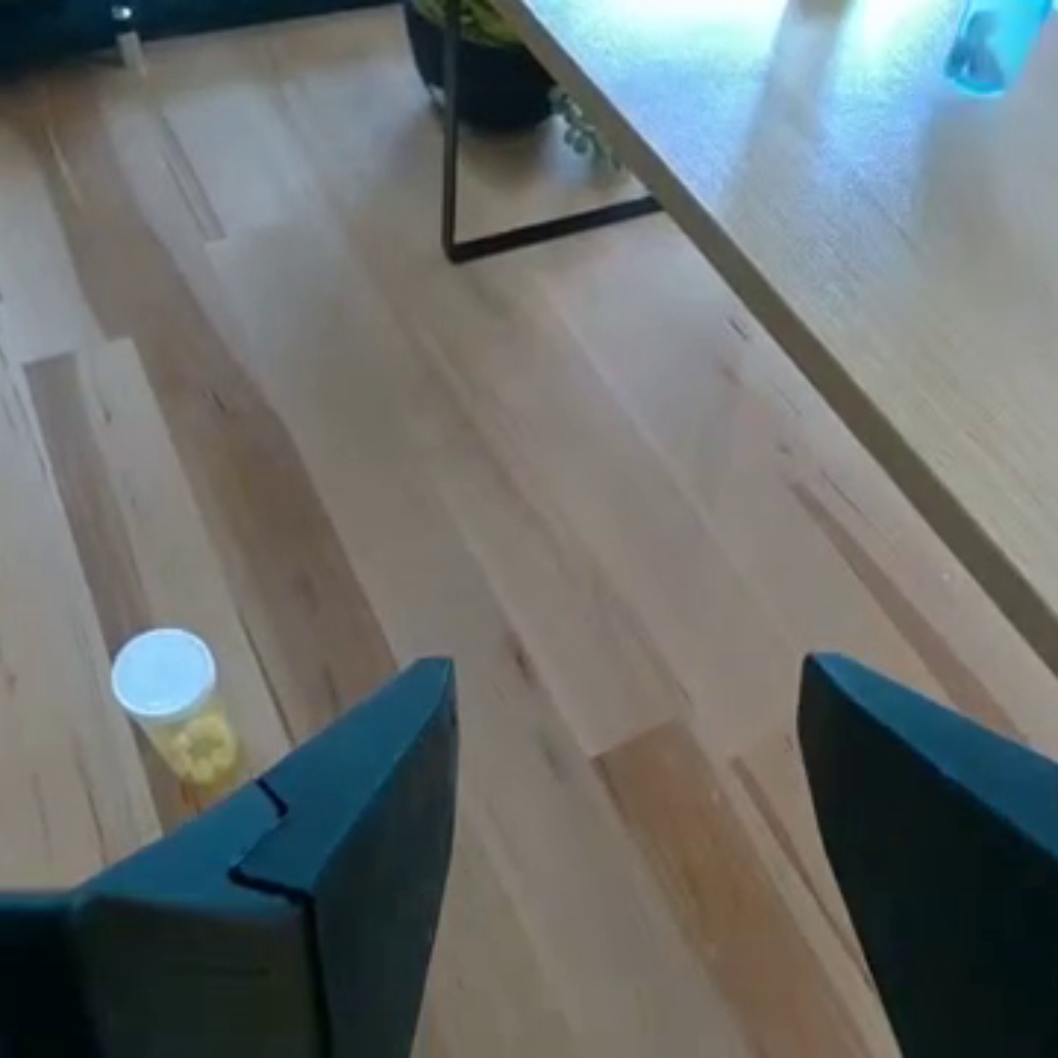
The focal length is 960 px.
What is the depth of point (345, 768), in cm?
7.6
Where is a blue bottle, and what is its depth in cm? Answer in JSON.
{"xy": [1000, 45], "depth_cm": 29.2}
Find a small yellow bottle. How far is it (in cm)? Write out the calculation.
Position in the image: (166, 677)
Opposite edges: (137, 721), (219, 698)
Size in the image = sqrt((219 - 137)**2 + (721 - 698)**2) = 85 px
Physical size ~ 2.2 cm
Distance from the camera = focal length * physical size / size in the image = 960 * 2.2 / 85 = 24.8 cm
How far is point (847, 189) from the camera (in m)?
0.274
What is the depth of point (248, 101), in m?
0.505
